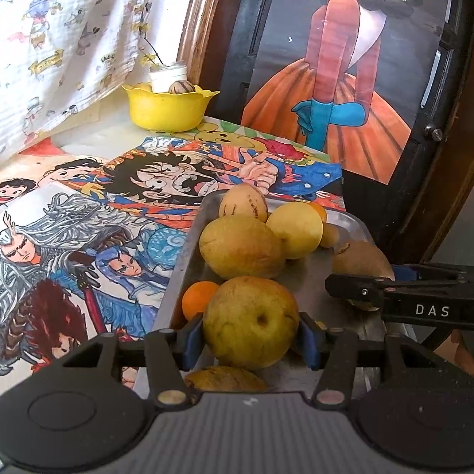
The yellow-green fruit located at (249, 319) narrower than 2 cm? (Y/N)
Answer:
N
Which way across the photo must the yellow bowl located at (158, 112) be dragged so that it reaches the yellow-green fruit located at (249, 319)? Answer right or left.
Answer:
Right
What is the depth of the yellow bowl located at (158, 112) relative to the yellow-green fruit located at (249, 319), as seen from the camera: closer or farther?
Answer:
Farther
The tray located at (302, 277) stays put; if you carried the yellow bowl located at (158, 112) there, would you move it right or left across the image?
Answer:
Right
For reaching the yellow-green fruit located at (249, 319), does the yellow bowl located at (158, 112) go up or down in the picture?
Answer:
Down
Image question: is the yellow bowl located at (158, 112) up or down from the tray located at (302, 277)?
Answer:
Up
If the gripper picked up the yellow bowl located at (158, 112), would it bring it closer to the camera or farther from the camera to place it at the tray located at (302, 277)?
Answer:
Closer
